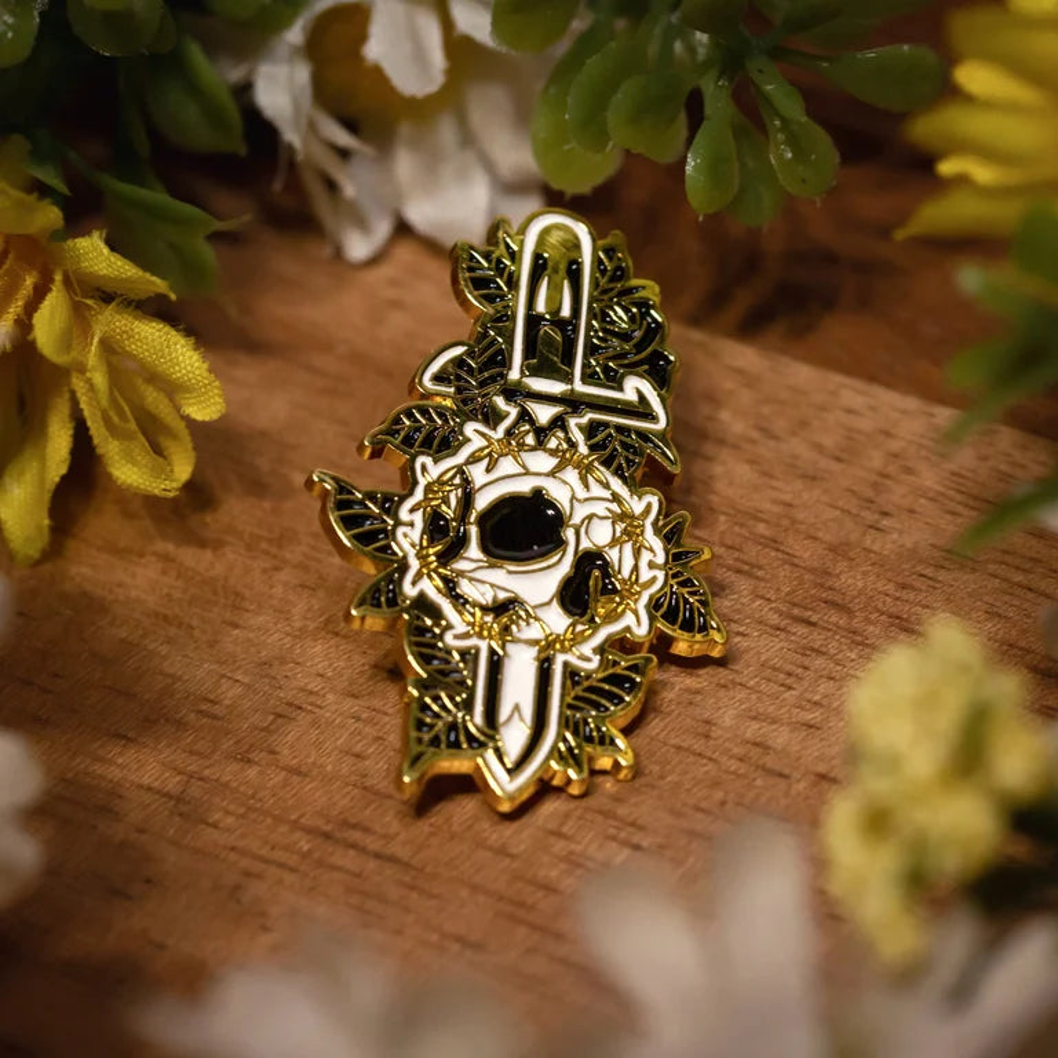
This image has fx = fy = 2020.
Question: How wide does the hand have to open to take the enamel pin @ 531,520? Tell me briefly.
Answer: I'd put it at 0.029 meters.

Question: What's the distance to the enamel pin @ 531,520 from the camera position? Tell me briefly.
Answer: The enamel pin @ 531,520 sits about 0.153 meters away.

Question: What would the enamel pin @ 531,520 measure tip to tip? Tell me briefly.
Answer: 0.045 meters or so.

